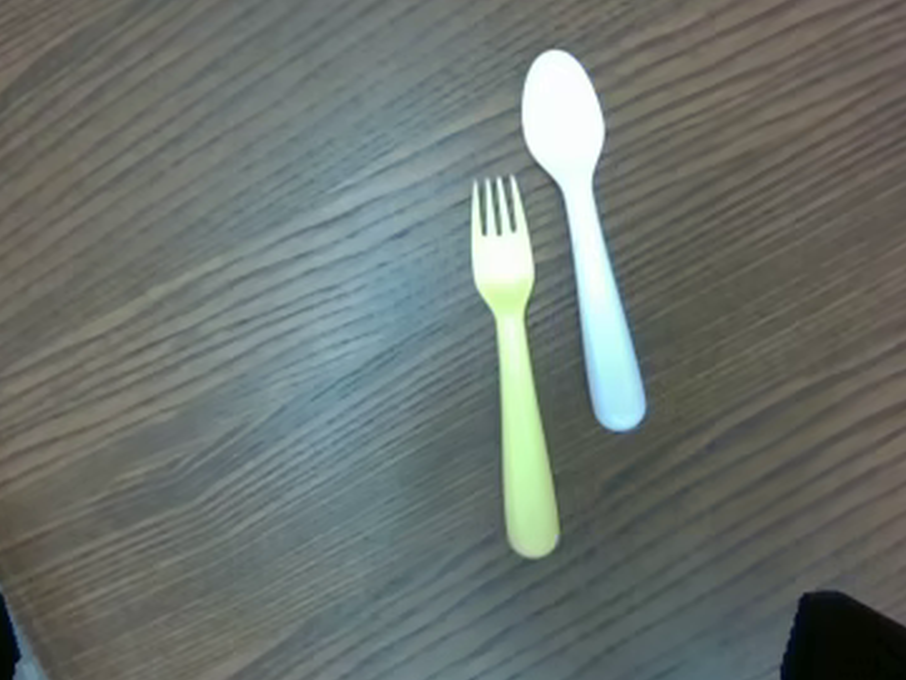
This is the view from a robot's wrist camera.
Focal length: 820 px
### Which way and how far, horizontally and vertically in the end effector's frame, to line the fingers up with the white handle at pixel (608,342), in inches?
Right 3.6 inches, then down 2.8 inches

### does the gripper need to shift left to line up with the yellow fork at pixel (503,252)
No

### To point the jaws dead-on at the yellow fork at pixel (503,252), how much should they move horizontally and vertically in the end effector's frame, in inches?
Right 1.9 inches, then down 1.5 inches

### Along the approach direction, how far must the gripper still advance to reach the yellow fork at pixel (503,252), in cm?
25.9 centimetres

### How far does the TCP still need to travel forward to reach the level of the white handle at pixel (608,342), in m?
0.239 metres

